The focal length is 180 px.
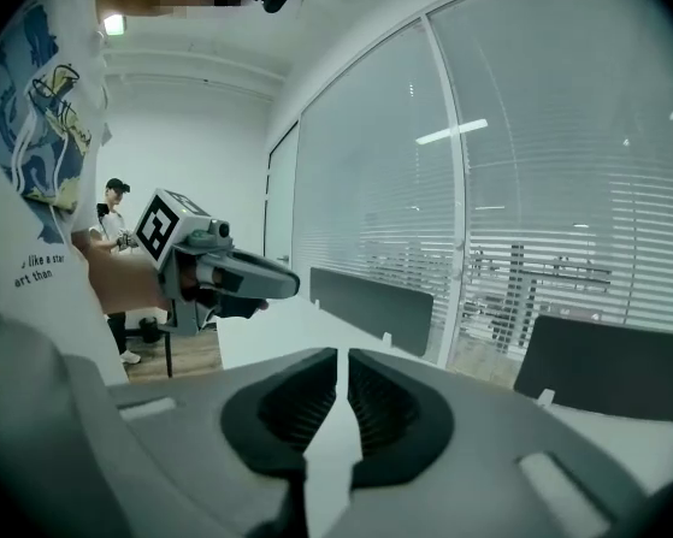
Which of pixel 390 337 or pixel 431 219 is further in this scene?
pixel 390 337

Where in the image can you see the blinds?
(559, 253)

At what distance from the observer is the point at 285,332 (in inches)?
31.08

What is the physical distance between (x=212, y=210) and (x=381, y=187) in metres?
2.267

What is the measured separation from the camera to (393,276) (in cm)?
72.4

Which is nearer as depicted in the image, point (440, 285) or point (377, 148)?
point (440, 285)

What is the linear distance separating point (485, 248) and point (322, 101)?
5.153 feet

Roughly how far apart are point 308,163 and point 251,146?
172.7cm

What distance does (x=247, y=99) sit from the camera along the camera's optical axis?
2.047m

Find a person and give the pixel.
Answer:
(110,211)

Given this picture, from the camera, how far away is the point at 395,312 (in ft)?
2.218

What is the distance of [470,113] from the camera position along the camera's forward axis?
41.3 centimetres

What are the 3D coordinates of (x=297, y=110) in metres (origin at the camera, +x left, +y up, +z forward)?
(0.425, 1.684, 1.521)

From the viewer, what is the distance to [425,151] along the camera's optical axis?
56.8 cm

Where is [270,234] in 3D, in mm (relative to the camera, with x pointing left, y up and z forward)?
(808, 419, 2119)

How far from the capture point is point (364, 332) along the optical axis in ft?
2.645

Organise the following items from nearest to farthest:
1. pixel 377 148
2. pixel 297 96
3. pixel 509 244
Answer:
pixel 509 244 < pixel 377 148 < pixel 297 96

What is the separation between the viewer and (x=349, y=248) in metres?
0.932

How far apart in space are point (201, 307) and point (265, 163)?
9.105 feet
